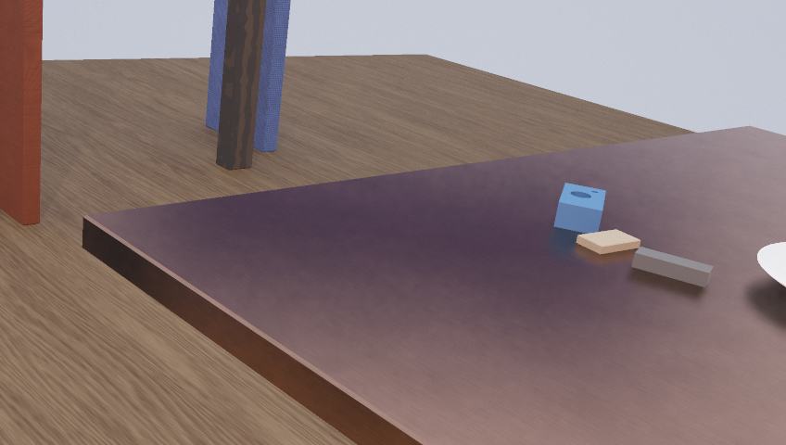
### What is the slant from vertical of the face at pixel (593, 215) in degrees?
roughly 0°

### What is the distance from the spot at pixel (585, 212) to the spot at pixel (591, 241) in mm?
roughly 49 millimeters

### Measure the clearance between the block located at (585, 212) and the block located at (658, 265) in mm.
roughly 61 millimeters

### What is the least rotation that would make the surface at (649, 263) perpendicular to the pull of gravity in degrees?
roughly 90°

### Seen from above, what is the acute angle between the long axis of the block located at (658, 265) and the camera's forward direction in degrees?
roughly 66°

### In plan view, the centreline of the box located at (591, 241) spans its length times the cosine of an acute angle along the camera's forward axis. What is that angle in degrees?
roughly 51°

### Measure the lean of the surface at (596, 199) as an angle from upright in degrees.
roughly 90°

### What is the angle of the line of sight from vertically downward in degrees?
roughly 71°

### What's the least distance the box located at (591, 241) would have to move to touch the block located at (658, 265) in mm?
roughly 21 millimeters

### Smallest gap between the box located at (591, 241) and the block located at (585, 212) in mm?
roughly 9 millimeters

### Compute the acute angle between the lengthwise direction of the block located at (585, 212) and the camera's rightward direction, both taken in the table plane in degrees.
roughly 75°

